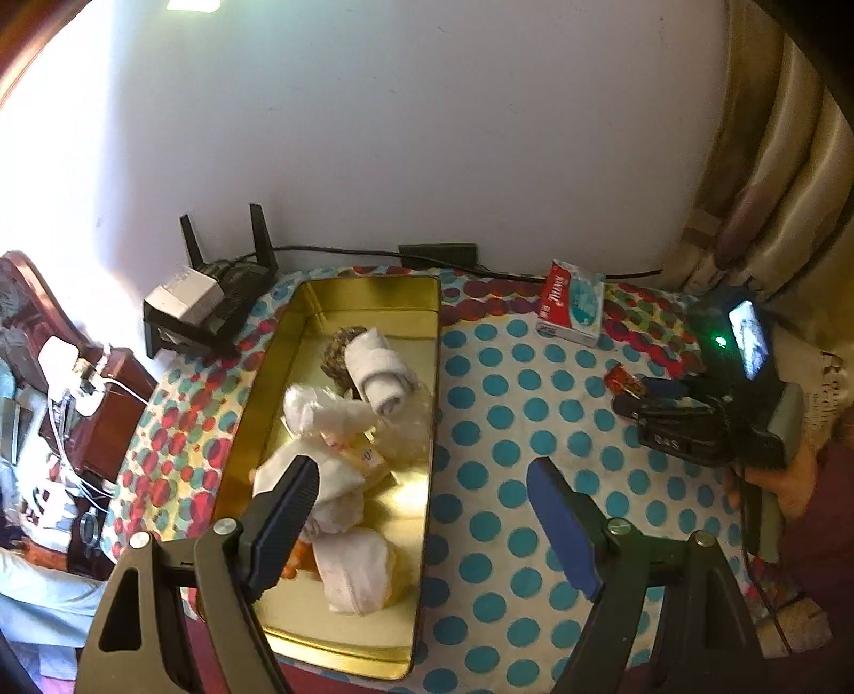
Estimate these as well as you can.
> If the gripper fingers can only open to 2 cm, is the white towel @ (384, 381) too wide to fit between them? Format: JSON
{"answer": true}
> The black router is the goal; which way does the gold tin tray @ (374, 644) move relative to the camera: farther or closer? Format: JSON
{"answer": "farther"}
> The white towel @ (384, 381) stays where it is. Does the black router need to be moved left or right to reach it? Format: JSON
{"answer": "right"}
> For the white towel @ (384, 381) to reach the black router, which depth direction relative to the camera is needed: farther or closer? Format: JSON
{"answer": "farther"}
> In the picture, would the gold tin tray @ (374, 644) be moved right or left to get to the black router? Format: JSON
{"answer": "left"}
